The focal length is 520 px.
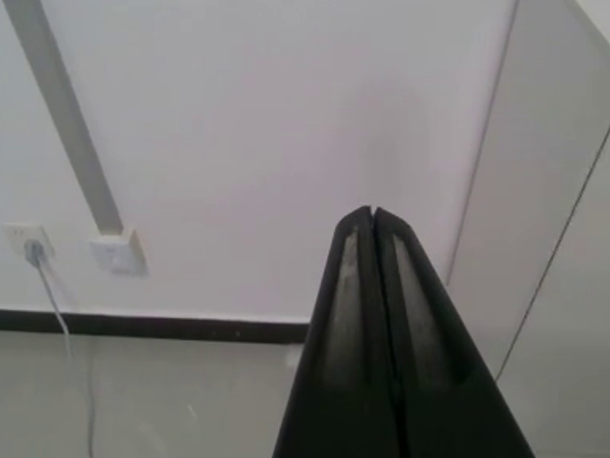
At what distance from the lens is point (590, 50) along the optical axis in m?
0.352

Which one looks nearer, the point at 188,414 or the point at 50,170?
the point at 50,170

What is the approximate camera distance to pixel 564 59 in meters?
0.395

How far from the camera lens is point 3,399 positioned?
2.957ft

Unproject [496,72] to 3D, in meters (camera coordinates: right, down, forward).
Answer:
(0.213, -0.174, 0.574)

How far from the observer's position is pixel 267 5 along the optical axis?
0.545 metres

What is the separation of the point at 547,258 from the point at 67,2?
0.538 metres

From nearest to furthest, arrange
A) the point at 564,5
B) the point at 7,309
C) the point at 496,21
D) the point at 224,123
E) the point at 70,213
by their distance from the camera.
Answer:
the point at 564,5 → the point at 496,21 → the point at 224,123 → the point at 70,213 → the point at 7,309

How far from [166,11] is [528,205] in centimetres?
41.6

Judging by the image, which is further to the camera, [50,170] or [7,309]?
[7,309]

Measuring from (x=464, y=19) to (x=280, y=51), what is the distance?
197mm

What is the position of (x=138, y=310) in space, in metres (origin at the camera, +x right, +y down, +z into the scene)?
(-0.292, 0.146, 0.926)

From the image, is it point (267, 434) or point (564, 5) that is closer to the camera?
point (564, 5)

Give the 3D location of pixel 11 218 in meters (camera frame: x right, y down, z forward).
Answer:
(-0.437, -0.014, 0.795)

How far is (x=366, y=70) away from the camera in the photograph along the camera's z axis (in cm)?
58.4

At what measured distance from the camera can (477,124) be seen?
2.040 ft

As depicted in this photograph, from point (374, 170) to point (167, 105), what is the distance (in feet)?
0.877

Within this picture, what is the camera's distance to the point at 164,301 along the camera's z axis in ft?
2.963

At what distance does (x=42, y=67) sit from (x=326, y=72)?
31.8cm

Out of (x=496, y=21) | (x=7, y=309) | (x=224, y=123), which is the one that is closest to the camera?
(x=496, y=21)

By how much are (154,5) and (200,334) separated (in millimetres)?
579

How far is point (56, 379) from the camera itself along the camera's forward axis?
0.922 m

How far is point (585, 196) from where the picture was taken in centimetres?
35.8
